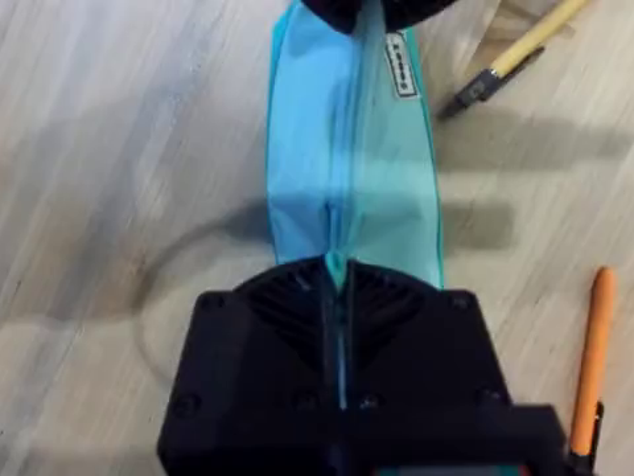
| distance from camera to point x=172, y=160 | 0.29 m |
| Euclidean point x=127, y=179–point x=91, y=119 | 0.04 m |
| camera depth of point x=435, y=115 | 0.28 m |
